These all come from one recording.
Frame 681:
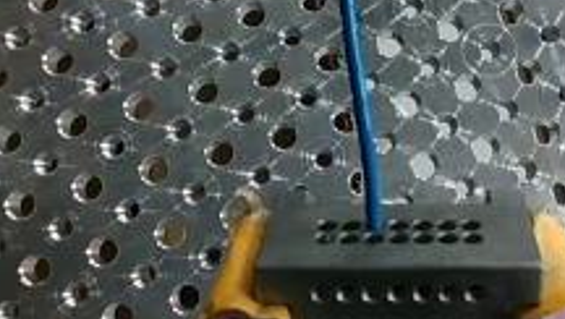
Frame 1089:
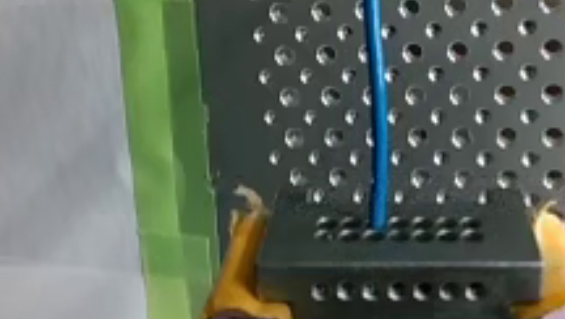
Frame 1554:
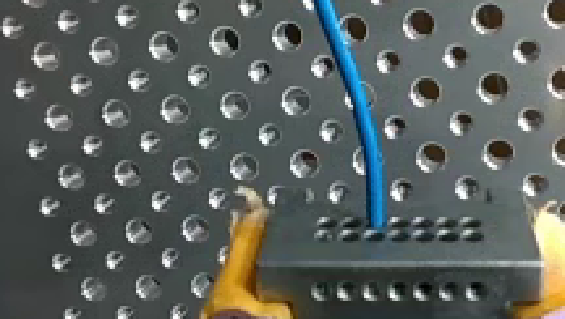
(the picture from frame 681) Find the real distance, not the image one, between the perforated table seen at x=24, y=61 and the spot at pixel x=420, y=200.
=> 12.8 centimeters
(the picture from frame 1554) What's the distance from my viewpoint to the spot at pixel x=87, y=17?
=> 25.5 centimeters
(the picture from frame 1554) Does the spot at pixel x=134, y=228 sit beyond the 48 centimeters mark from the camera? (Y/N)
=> N
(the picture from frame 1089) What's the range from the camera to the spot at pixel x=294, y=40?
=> 35.7 centimeters
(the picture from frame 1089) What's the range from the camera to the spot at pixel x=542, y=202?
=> 34.7 centimeters
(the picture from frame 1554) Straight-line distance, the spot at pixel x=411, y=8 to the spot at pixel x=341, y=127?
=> 4.2 centimeters
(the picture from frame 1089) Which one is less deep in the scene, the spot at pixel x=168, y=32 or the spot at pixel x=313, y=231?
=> The spot at pixel x=313, y=231
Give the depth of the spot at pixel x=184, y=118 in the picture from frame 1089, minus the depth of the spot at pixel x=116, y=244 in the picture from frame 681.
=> 14.4 centimeters
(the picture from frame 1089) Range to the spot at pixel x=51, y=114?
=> 42.0 centimeters
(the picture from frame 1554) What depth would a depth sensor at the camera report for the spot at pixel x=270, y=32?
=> 23.8 centimeters
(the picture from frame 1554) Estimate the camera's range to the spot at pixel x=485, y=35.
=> 21.9 centimeters
